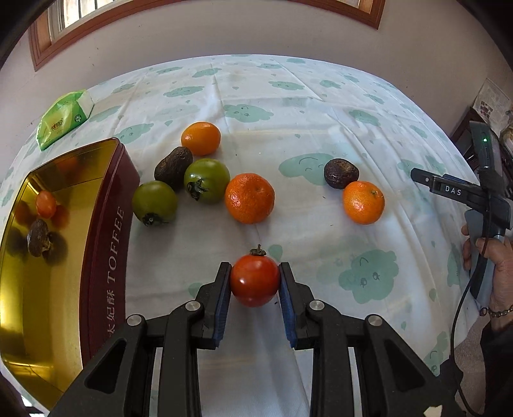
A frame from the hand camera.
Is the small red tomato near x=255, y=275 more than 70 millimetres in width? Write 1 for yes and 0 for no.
0
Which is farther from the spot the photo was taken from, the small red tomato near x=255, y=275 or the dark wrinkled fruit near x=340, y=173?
the dark wrinkled fruit
